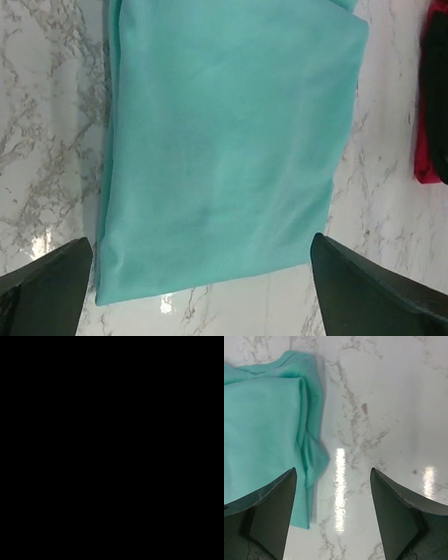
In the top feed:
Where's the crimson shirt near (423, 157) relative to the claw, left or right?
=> Right
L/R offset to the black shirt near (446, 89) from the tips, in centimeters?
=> 28.0 cm to the right
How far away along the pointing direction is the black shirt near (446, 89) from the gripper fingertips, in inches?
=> 11.6 in
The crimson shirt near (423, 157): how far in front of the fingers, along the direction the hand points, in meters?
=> 0.256 m
